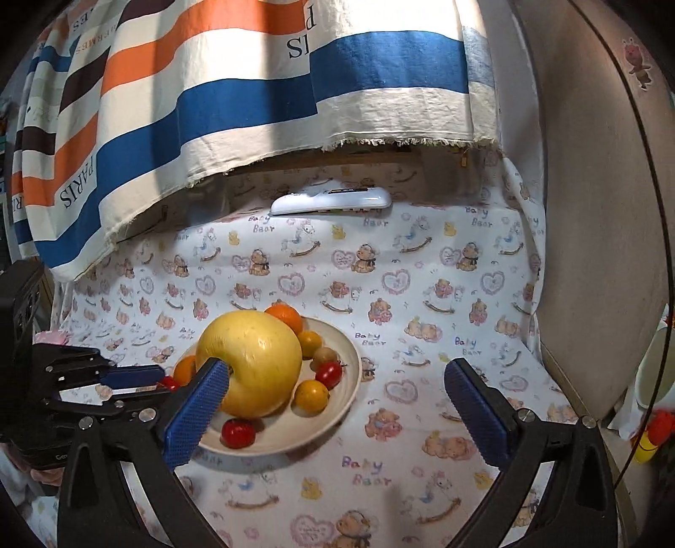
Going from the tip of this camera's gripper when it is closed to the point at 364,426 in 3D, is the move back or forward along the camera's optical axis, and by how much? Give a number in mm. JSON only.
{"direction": "forward", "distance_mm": 61}

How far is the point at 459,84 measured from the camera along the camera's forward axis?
0.540 feet

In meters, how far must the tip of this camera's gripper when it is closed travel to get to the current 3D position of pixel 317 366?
0.132

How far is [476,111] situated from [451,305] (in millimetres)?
228

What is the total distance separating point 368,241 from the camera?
295 millimetres

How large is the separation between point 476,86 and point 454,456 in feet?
1.025

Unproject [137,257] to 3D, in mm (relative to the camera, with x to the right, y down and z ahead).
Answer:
(-330, -44, 332)

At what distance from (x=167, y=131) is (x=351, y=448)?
1.272 ft

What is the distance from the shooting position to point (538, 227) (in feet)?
0.779

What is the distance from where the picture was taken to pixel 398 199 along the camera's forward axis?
288 mm

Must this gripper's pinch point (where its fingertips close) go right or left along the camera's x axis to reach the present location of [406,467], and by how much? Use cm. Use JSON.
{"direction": "right", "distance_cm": 5.0}

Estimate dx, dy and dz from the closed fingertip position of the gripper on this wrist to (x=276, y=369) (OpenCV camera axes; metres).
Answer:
(-0.045, 0.024, 0.045)

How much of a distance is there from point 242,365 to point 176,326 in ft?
0.870

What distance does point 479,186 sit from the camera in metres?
0.273

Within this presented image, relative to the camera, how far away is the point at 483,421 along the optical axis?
0.221 ft

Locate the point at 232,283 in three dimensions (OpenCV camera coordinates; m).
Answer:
(-0.145, -0.001, 0.337)

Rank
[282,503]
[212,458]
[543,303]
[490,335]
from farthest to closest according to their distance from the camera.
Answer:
1. [490,335]
2. [543,303]
3. [212,458]
4. [282,503]

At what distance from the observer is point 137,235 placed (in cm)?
35.3

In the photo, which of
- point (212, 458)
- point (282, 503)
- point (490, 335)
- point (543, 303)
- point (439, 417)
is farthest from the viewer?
point (490, 335)

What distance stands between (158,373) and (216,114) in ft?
0.841

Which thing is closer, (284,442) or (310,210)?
(284,442)

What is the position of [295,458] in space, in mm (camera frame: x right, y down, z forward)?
(-33, 134, 164)

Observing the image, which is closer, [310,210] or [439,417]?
[439,417]

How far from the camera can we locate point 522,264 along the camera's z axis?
0.904 ft

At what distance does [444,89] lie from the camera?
0.550ft

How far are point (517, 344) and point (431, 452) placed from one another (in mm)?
213

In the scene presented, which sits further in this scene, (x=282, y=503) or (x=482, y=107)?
(x=482, y=107)
